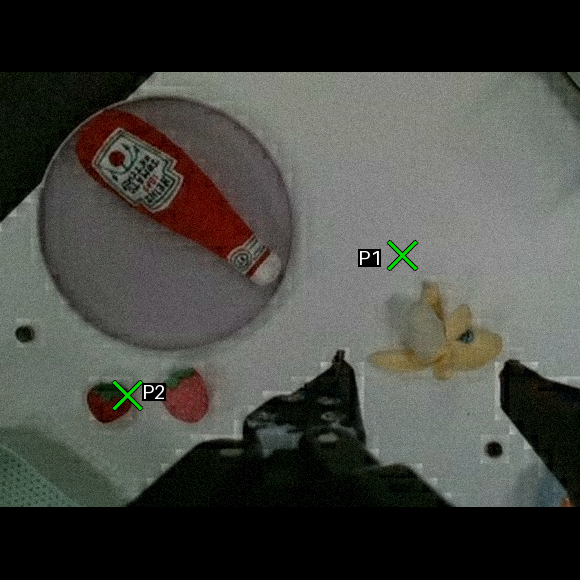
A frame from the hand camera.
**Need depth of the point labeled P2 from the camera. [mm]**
577 millimetres

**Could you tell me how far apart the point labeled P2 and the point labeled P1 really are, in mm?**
312 millimetres

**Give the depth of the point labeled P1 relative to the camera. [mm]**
560 millimetres

